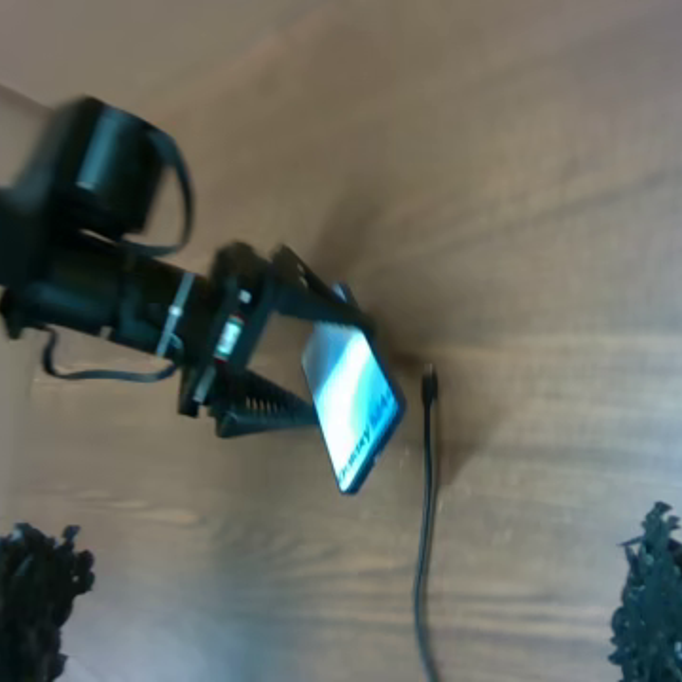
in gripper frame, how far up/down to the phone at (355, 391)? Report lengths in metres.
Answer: Shift 0.123 metres down.
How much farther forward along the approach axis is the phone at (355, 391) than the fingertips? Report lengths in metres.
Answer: About 0.273 metres, forward only.
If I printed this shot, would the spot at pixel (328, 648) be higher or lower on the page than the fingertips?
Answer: The spot at pixel (328, 648) is lower in the shot.
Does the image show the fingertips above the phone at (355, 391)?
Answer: No.
